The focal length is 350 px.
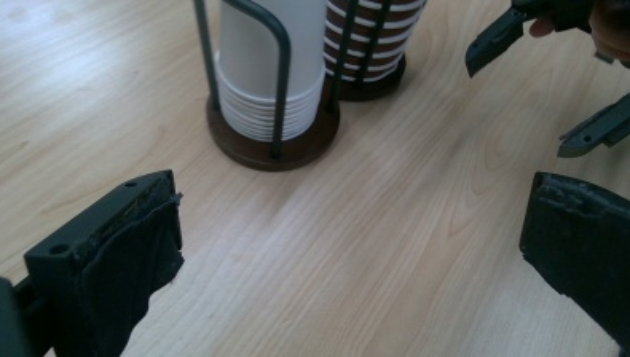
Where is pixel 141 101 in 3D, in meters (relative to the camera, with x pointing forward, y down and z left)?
(0.280, -0.063, 0.141)

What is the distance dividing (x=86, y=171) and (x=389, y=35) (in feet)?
0.80

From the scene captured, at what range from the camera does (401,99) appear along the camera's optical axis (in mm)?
317

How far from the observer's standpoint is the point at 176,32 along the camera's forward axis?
1.067ft

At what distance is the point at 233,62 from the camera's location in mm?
211

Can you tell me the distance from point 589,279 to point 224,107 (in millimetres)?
231

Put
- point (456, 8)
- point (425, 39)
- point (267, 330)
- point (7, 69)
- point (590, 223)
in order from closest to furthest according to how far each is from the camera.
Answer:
point (590, 223) < point (267, 330) < point (7, 69) < point (425, 39) < point (456, 8)

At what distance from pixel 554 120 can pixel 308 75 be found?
25.8 centimetres

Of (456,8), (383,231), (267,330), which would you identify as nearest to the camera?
(267,330)

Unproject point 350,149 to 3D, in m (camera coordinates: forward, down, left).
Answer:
(0.282, -0.024, -0.029)

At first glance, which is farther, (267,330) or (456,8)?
(456,8)

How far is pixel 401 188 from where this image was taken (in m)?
0.27

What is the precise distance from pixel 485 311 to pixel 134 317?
0.740ft

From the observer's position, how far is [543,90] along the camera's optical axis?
0.35 m

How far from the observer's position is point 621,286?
66mm

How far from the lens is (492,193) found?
0.911 ft

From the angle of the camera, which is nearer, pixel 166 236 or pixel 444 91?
pixel 166 236

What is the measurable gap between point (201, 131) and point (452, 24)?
0.990ft

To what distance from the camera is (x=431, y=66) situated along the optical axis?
346 mm

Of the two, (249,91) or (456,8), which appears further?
(456,8)

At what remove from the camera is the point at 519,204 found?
0.28m

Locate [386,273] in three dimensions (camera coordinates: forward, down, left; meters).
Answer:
(0.234, 0.064, -0.048)

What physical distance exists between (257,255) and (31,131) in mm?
194
